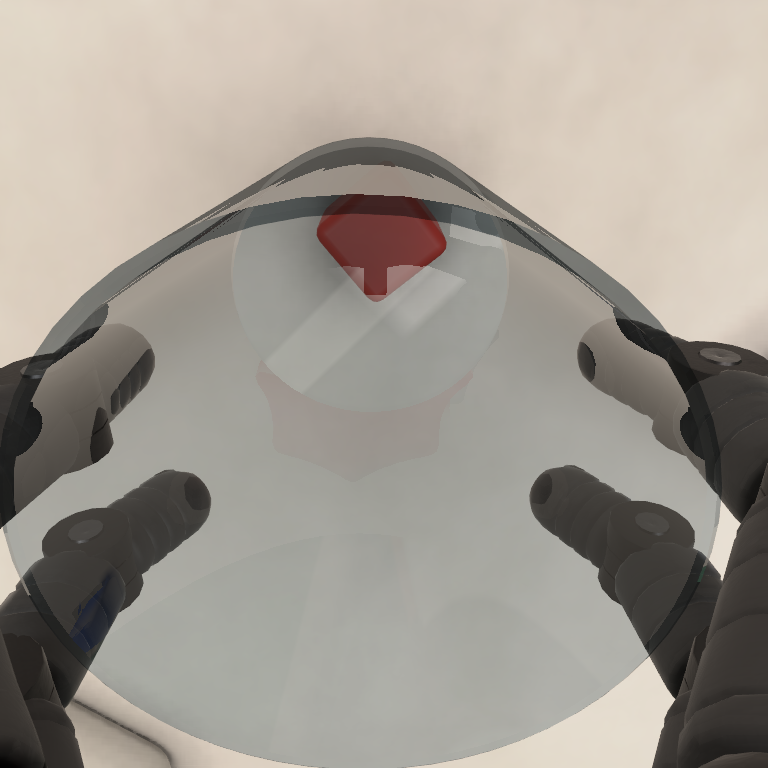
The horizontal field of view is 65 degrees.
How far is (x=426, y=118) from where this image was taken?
25.8cm

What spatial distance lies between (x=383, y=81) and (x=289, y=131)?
0.045 metres

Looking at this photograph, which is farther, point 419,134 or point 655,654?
point 419,134

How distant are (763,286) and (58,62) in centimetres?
33.2

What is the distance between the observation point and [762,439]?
0.082 m

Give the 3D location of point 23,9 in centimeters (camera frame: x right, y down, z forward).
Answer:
(-14.3, -14.8, 23.9)

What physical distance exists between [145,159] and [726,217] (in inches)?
10.39

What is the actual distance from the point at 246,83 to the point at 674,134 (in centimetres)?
18.5

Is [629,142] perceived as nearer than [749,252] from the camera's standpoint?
Yes

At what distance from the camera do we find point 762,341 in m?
0.306

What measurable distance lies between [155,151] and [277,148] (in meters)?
0.053

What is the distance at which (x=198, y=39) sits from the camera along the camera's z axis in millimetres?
244

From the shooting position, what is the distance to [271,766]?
0.452m

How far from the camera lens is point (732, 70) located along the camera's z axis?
9.91 inches

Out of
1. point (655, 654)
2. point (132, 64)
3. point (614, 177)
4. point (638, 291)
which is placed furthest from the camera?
point (638, 291)

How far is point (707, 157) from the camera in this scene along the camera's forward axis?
267mm

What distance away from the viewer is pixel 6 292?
0.949 feet

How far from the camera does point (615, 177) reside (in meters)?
0.270

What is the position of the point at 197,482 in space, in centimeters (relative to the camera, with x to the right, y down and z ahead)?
(-4.3, 2.3, 13.9)

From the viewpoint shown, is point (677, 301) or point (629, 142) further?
point (677, 301)

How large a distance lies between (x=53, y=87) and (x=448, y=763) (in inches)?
19.39

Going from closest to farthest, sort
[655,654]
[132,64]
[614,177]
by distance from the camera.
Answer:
[655,654]
[132,64]
[614,177]

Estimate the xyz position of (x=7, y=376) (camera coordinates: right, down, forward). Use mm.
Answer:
(-62, -1, 99)
